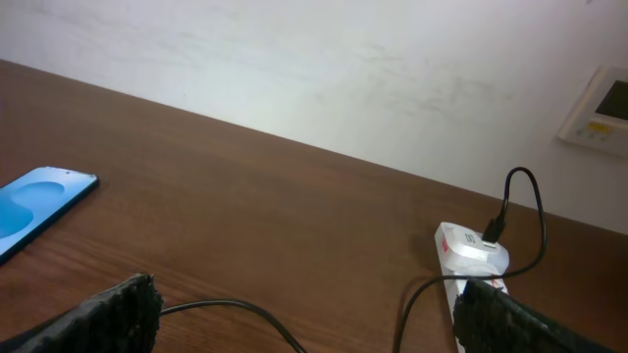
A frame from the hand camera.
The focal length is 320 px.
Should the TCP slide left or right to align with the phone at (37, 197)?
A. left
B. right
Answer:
A. left
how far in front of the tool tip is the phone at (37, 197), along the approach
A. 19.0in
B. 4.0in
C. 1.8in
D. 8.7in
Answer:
D. 8.7in
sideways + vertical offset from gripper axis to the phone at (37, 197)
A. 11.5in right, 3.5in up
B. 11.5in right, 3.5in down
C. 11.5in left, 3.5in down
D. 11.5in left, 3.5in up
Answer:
C. 11.5in left, 3.5in down
